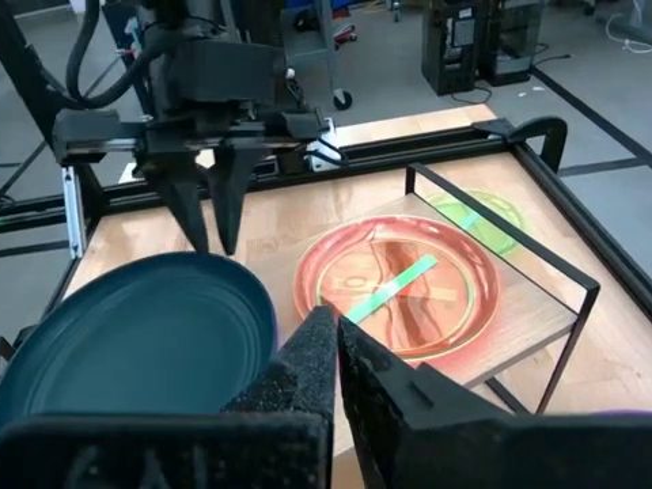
Looking at this photo, what's the depth of pixel column 391, row 243? I need it in inches. 15.6
what is distance of pixel column 554, row 53 to the camera
I need it in inches. 129.2
Need to know the nearer one: pixel column 501, row 398 or pixel column 504, row 270. pixel column 504, row 270
camera to pixel column 14, row 247 distance pls
I need it in inches. 86.1
